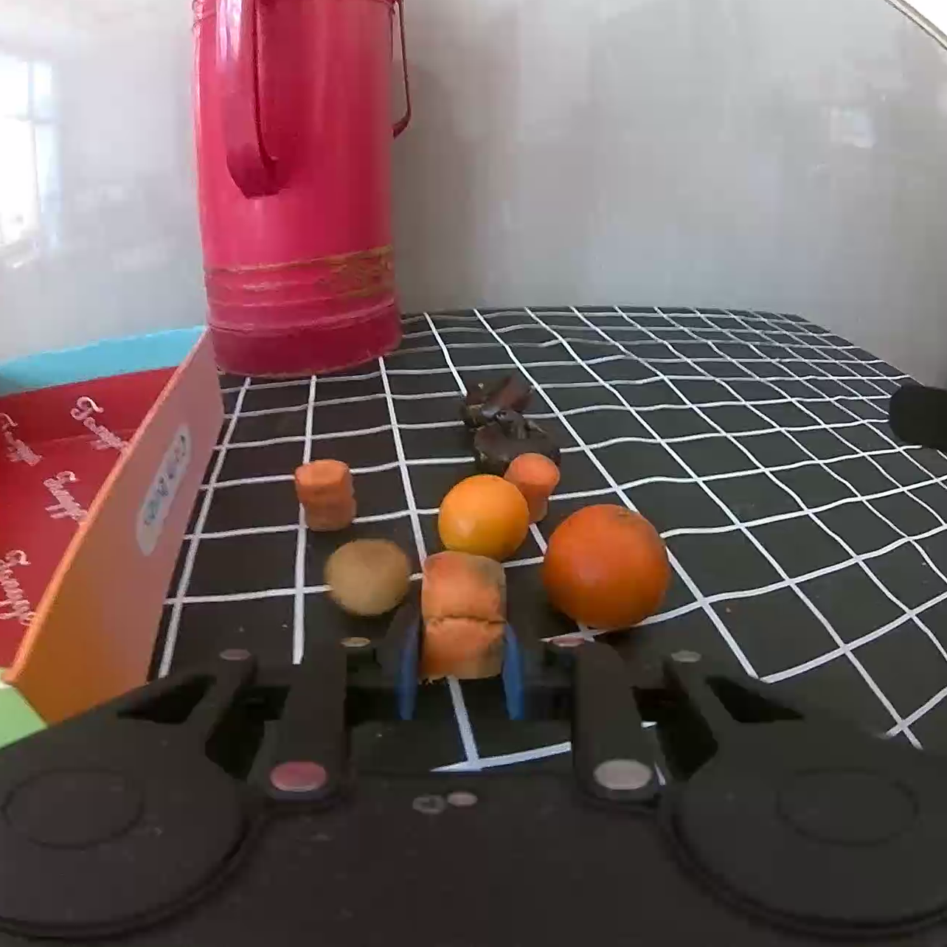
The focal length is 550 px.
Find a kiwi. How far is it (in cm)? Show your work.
Position in the image: (368, 576)
Endpoints: (367, 538), (370, 617)
Apparent size = √((370 - 367)² + (617 - 538)²) = 79 px
Real size ≈ 2.5 cm
Distance = focal length × real size / apparent size = 550 × 2.5 / 79 = 17.4 cm
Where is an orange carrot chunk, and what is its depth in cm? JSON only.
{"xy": [462, 614], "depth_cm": 13.7}
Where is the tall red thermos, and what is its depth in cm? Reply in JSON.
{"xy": [300, 181], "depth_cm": 28.3}
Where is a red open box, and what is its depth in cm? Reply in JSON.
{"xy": [107, 504], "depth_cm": 13.2}
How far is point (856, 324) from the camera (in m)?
0.60
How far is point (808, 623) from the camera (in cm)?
17.0
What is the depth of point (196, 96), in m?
0.26
